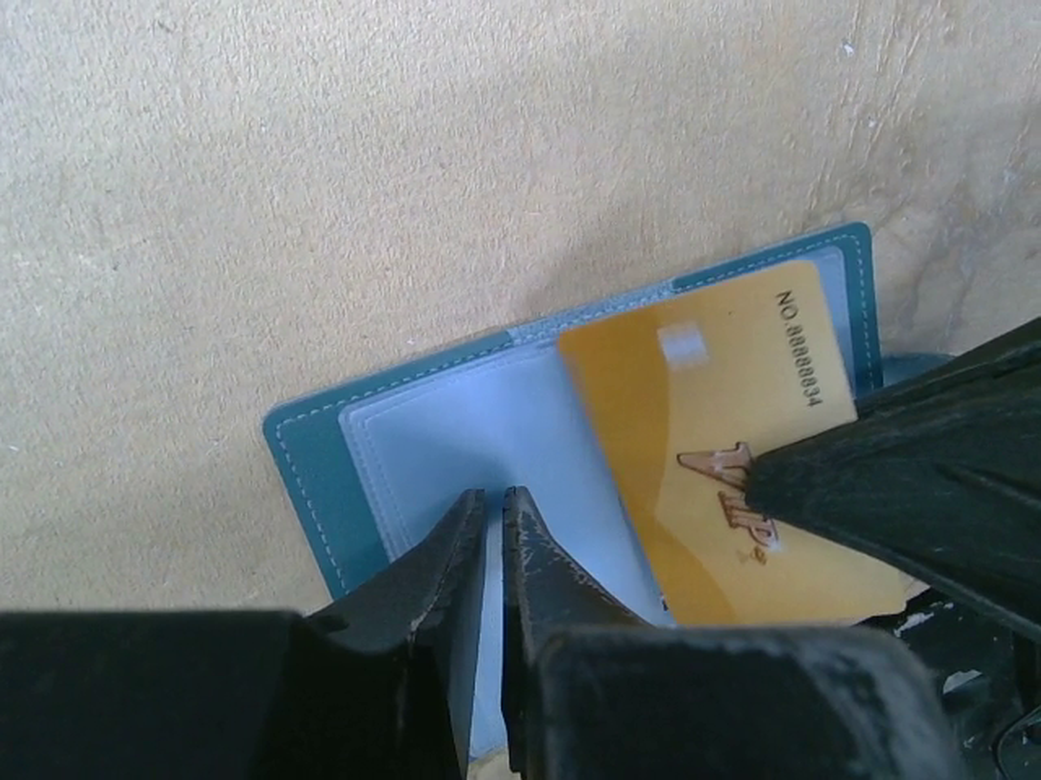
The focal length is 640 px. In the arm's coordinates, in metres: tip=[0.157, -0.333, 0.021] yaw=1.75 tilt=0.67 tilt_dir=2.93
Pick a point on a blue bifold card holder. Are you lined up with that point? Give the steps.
Blue bifold card holder: at (378, 450)
Going straight down, the gripper lands at: (484, 488)
Error right in the picture ≈ -0.026 m
Error up in the picture ≈ 0.013 m
Picture right, in the arm's axes = (cos(yaw), sin(yaw)) = (cos(1.75), sin(1.75)) = (-0.178, 0.984)
Picture up, in the arm's axes = (-sin(yaw), cos(yaw)) = (-0.984, -0.178)
Move = error right × picture right + error up × picture up = -0.026 × (-0.178, 0.984) + 0.013 × (-0.984, -0.178) = (-0.008, -0.028) m
Target = tip + move = (0.157, -0.333) + (-0.008, -0.028) = (0.149, -0.361) m
Distance to move = √((-0.008)² + (-0.028)²) = 0.029 m
Lined up (within 0.02 m)? 0.029 ≥ 0.02, so no
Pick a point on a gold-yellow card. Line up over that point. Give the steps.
Gold-yellow card: at (709, 377)
Going straight down, the gripper lands at: (484, 488)
Error right in the picture ≈ 0.037 m
Error up in the picture ≈ 0.032 m
Picture right, in the arm's axes = (cos(yaw), sin(yaw)) = (cos(1.75), sin(1.75)) = (-0.178, 0.984)
Picture up, in the arm's axes = (-sin(yaw), cos(yaw)) = (-0.984, -0.178)
Move = error right × picture right + error up × picture up = 0.037 × (-0.178, 0.984) + 0.032 × (-0.984, -0.178) = (-0.038, 0.031) m
Target = tip + move = (0.157, -0.333) + (-0.038, 0.031) = (0.119, -0.302) m
Distance to move = √((-0.038)² + 0.031²) = 0.049 m
Lined up already (within 0.02 m)? 0.049 ≥ 0.02, so no
